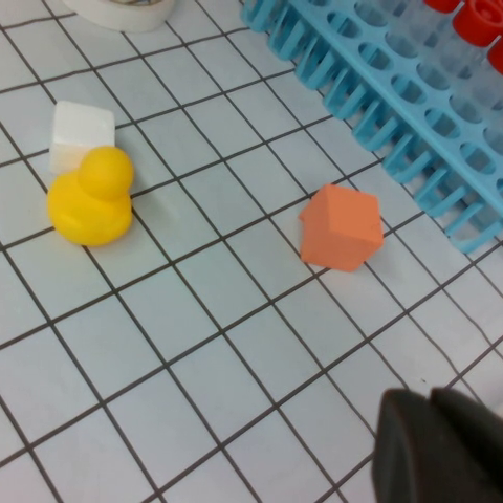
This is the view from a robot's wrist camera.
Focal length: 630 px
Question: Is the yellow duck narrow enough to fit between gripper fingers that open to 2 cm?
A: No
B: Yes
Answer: A

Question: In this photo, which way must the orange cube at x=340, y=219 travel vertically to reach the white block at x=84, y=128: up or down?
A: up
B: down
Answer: A

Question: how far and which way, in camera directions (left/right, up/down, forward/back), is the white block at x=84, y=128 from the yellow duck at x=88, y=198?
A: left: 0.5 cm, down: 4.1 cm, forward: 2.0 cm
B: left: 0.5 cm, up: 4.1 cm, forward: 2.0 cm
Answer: B

